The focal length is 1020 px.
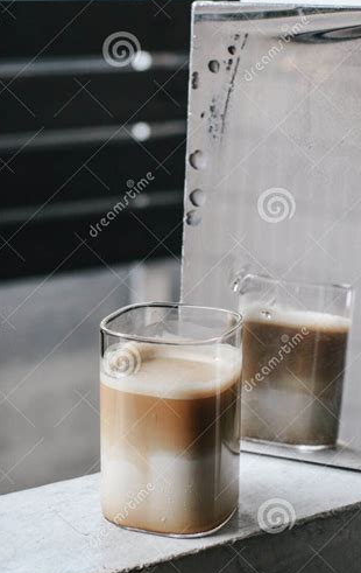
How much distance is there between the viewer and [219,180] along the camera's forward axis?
3.57 ft

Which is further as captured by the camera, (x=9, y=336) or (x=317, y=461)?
(x=9, y=336)

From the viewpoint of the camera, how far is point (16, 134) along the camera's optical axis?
2774 millimetres

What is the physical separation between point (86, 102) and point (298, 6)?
1897 mm

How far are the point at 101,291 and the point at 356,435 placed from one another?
1949 mm

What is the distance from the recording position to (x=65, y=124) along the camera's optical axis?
285cm

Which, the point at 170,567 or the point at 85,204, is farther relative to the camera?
the point at 85,204

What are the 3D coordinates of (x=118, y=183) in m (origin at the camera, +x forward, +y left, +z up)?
(3.03, 0.18, 0.30)

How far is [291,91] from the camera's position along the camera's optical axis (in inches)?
41.1

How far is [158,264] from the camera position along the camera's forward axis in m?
3.10

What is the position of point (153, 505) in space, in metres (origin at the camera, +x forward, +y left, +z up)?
(0.92, 0.02, -0.20)

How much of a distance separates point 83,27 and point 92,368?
3.09ft

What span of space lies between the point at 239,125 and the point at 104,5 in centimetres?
188

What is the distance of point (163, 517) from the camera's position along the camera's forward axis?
92 cm

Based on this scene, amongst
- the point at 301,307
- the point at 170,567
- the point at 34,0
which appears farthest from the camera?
the point at 34,0

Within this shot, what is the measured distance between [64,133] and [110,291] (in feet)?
1.56

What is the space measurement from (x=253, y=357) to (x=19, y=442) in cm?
186

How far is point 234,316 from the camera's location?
0.96 m

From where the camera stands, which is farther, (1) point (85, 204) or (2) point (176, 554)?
(1) point (85, 204)

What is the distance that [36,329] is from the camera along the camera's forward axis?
2811 mm

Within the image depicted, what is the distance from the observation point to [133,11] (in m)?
2.87

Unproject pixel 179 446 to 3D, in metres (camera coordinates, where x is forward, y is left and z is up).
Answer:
(0.90, 0.00, -0.14)

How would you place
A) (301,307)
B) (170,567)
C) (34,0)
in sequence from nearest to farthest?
1. (170,567)
2. (301,307)
3. (34,0)
